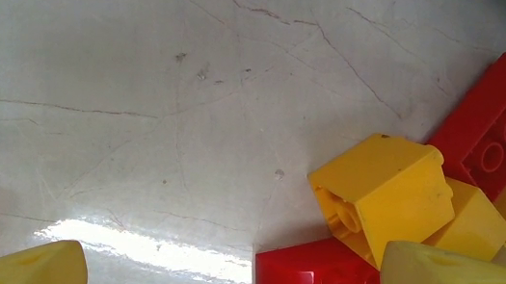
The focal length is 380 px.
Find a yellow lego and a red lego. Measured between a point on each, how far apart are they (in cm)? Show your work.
Yellow lego: at (383, 193), depth ≈ 13.1 cm
Red lego: at (493, 132), depth ≈ 16.1 cm
Offset across the image ≈ 6.4 cm
Depth offset = 16.1 - 13.1 = 3.0 cm
Distance = √(offset across the image² + depth offset²) = √(6.4² + 3.0²) = 7.1 cm
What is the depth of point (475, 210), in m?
0.148
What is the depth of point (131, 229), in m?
0.135
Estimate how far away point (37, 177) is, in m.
0.122
